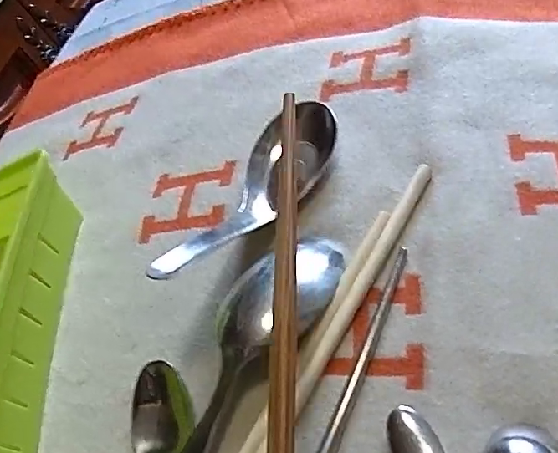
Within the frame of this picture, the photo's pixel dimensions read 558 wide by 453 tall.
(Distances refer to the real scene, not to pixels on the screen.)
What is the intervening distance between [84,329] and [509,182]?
0.658 feet

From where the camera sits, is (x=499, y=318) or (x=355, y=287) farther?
(x=355, y=287)

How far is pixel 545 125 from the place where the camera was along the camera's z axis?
208mm

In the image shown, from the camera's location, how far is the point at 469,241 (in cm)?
18.6

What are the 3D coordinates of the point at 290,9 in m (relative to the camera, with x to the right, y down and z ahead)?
(0.008, -0.153, 0.333)

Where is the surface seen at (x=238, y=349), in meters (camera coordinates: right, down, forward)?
(-0.015, 0.044, 0.179)

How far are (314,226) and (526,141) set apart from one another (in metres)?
0.102

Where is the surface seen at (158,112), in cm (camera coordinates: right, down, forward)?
(-7.3, -7.4, 30.9)

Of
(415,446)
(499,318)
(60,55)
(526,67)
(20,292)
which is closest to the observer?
(415,446)

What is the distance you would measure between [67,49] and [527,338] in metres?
0.472

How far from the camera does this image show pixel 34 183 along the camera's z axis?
23.4 centimetres

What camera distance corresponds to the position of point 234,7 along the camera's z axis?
1.184 feet

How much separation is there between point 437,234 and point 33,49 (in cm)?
59.0

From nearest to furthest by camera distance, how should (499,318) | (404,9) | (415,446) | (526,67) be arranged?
(415,446)
(499,318)
(526,67)
(404,9)

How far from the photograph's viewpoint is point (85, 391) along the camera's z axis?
0.675 feet

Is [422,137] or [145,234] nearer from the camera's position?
[422,137]

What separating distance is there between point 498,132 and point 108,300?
19.5 centimetres

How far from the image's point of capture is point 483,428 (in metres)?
0.144

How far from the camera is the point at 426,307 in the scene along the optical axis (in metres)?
0.176

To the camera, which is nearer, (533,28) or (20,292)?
(20,292)

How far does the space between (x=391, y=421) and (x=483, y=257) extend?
0.072 meters

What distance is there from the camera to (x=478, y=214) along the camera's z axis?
192 millimetres

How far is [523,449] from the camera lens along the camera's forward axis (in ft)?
0.438
